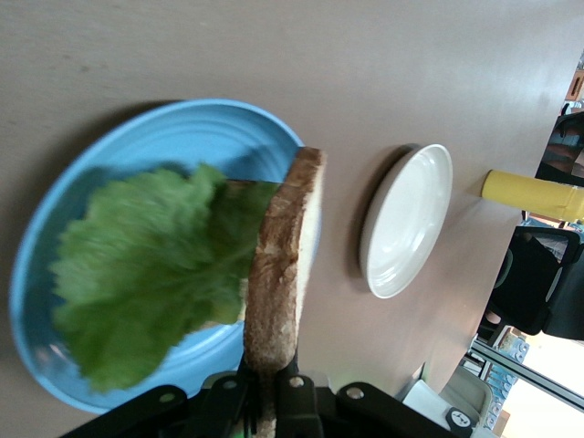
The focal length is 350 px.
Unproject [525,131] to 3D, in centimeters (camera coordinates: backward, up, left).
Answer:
(-85.0, 22.1, -55.8)

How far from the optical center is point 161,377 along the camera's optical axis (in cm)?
23.2

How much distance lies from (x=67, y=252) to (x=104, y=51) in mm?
94

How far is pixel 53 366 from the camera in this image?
17.4cm

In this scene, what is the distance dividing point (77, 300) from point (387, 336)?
52.5 cm

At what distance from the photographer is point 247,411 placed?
0.401ft

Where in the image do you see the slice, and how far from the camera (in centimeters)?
(278, 264), 13.0 centimeters

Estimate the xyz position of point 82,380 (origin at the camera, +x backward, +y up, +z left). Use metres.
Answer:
(-0.189, -0.085, 0.115)

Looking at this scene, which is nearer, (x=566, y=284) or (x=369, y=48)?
(x=369, y=48)

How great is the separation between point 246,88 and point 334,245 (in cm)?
19.6

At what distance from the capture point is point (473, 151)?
60.0 centimetres

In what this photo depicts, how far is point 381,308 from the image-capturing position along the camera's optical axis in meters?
0.534

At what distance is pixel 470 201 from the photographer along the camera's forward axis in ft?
2.271

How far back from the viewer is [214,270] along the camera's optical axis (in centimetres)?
19.6

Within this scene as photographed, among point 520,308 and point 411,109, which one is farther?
point 520,308

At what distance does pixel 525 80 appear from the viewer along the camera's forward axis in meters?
0.694

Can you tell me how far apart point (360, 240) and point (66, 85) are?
0.309 meters

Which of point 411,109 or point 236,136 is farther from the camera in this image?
point 411,109
